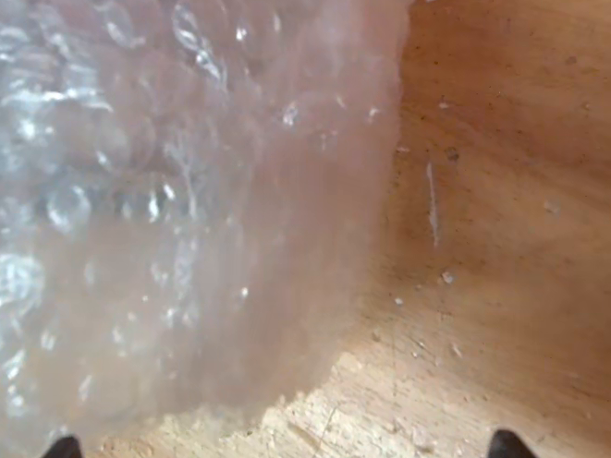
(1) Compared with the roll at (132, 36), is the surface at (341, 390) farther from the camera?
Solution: yes
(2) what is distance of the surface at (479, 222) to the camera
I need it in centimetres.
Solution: Roughly 16.5 centimetres.
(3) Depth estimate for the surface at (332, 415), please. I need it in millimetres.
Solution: It's roughly 185 millimetres from the lens.
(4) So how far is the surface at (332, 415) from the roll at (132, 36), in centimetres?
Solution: Estimated: 12.4 centimetres.
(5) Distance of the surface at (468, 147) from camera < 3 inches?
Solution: no
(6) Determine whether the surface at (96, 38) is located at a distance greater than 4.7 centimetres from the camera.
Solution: yes
